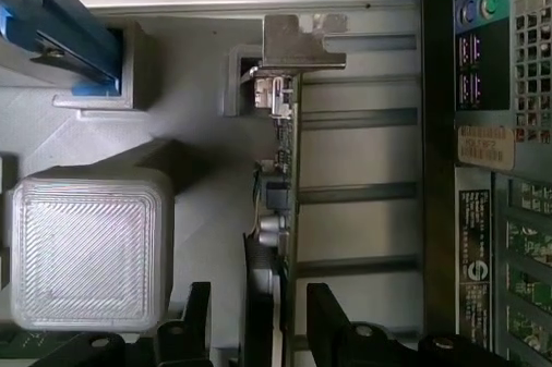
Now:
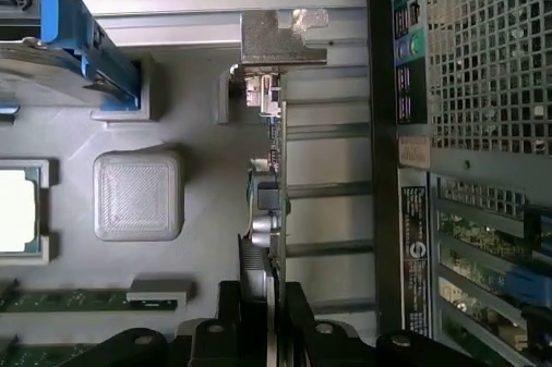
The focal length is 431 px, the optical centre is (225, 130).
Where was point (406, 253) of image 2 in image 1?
[463, 274]
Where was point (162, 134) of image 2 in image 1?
[151, 127]
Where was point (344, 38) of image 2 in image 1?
[385, 0]
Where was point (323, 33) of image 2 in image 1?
out of view
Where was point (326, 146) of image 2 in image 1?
[361, 138]
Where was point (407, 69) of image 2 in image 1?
[474, 37]
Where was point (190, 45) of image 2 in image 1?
[187, 7]
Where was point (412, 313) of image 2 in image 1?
hidden
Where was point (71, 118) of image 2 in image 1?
[33, 101]
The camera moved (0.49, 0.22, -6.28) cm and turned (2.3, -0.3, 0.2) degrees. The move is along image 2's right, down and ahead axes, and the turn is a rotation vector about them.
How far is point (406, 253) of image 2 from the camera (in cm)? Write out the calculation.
Same point in image 1: (463, 274)
Lens distortion: small
Without the rotation = (463, 274) rotated by (-2.3, 0.3, -0.2) degrees = (470, 293)
Parallax in x = 470 - 406 = 64 px
Pixels from centre = 470 - 225 = 245 px
Depth = (focal length * move right - pixels from centre * move ahead) / parallax = (431 * 0.49 - 245 * (-6.28)) / 64 = (211.19 - (-1538.6)) / 64 = 1749.79 / 64 = 27.3 cm
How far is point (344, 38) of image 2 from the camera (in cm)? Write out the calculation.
Same point in image 1: (385, 0)
Lens distortion: small
Without the rotation = (385, 0) rotated by (-2.3, 0.3, -0.2) degrees = (385, 18)
Parallax in x = 385 - 344 = 41 px
Pixels from centre = 385 - 225 = 160 px
Depth = (focal length * move right - pixels from centre * move ahead) / parallax = (431 * 0.49 - 160 * (-6.28)) / 41 = (211.19 - (-1004.8)) / 41 = 1215.99 / 41 = 29.7 cm
